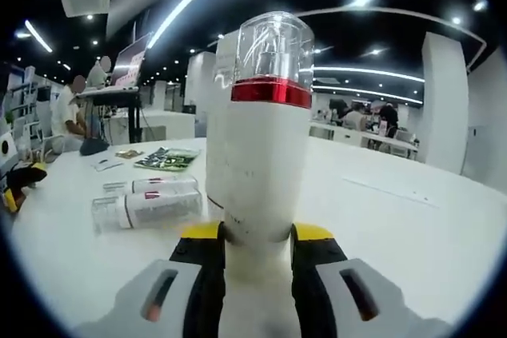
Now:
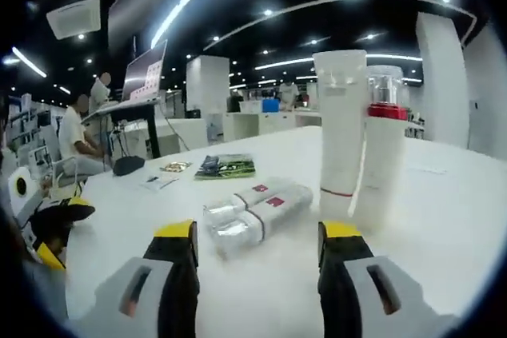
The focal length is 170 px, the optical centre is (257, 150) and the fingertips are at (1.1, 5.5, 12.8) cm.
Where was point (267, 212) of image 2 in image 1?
[135, 201]
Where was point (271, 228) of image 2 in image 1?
[138, 218]
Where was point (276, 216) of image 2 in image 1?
[141, 208]
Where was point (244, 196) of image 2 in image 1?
[136, 185]
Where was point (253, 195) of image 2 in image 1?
[143, 186]
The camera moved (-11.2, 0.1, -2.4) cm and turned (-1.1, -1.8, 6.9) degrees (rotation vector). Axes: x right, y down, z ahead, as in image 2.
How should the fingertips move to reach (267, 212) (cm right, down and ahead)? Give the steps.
Same point in image 1: (135, 201)
Lens distortion: too large to triangulate
Estimated depth ~ 15.2 cm
Right of the camera ~ 0.9 cm
Down from the camera ~ 5.9 cm
From the fingertips = (right, down, depth) - fingertips = (0.9, 5.9, 15.2) - (1.1, 5.5, 12.8) = (-0.2, 0.4, 2.4) cm
Between the fingers? no
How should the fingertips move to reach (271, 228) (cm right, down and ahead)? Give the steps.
Same point in image 1: (138, 218)
Lens distortion: too large to triangulate
Estimated depth ~ 14.6 cm
Right of the camera ~ 1.3 cm
Down from the camera ~ 7.3 cm
From the fingertips = (right, down, depth) - fingertips = (1.3, 7.3, 14.6) - (1.1, 5.5, 12.8) = (0.2, 1.8, 1.8) cm
Between the fingers? no
